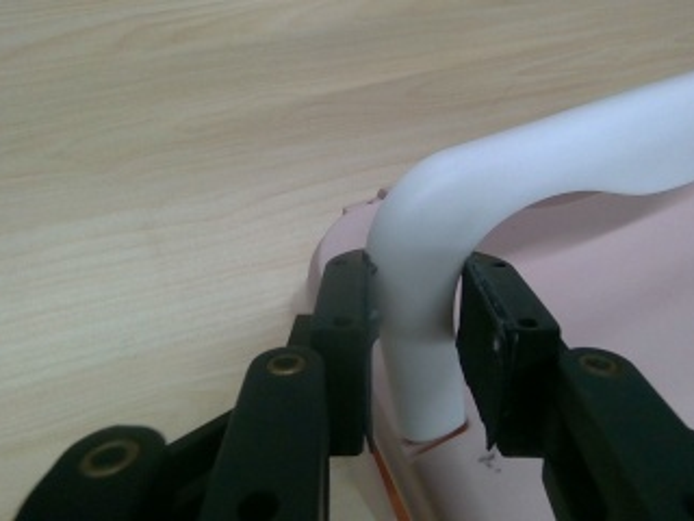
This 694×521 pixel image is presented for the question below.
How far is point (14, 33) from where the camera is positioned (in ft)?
0.973

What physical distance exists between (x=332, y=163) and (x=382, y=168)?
0.036m

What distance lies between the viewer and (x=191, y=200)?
303 mm

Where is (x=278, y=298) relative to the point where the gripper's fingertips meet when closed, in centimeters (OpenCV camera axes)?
(-5.9, 1.7, 19.2)

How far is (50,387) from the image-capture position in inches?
10.67

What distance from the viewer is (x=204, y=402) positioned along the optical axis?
28.6 centimetres

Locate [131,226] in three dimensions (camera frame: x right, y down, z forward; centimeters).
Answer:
(-13.1, -2.1, 29.3)

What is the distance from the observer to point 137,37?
0.312 m

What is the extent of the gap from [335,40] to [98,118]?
0.549ft

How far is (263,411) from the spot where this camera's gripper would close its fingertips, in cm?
5.9

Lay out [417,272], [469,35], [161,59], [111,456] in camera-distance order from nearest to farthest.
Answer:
[111,456]
[417,272]
[161,59]
[469,35]

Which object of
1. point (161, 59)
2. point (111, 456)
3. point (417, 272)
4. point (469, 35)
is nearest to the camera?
point (111, 456)

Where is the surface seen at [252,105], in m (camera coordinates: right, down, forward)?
(-0.063, -0.105, 0.321)

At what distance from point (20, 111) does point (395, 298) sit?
0.967 feet

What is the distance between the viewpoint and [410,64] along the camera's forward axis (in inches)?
13.82

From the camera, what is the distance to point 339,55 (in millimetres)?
340

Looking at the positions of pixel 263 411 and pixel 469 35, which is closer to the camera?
pixel 263 411

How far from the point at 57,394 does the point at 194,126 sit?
0.178 meters

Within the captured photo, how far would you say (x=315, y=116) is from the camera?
32.9 centimetres

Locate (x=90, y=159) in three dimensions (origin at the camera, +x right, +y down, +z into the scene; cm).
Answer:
(-15.6, -6.2, 29.4)

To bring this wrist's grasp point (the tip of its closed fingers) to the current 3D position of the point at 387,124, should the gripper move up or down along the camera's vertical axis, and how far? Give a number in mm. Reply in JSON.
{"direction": "up", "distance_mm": 106}

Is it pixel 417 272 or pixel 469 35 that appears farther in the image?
pixel 469 35

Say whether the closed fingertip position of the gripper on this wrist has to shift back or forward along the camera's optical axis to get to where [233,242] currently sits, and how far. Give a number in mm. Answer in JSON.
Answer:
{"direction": "forward", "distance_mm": 192}

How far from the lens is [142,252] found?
292mm

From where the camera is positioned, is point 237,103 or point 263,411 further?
point 237,103

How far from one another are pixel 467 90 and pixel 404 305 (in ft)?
0.990

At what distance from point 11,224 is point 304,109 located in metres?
0.190
